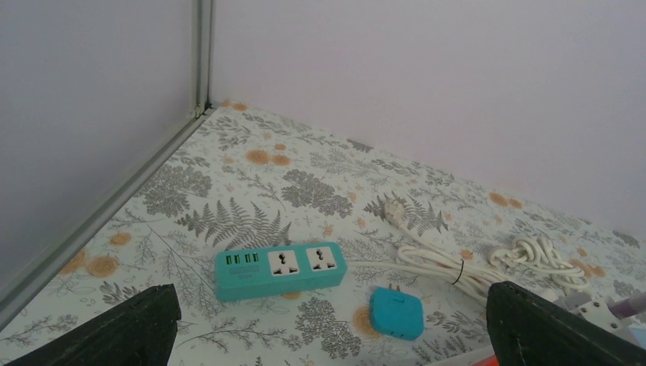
(1) Which of these is closer to the viewer: the spot at <129, 284> or the spot at <589, 298>?
Solution: The spot at <589, 298>
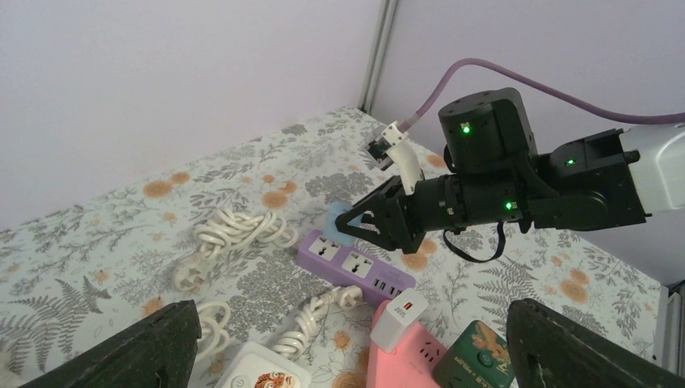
(2) Which of these is closer to the viewer: the spot at <612, 309> or the spot at <163, 18>?
Solution: The spot at <163, 18>
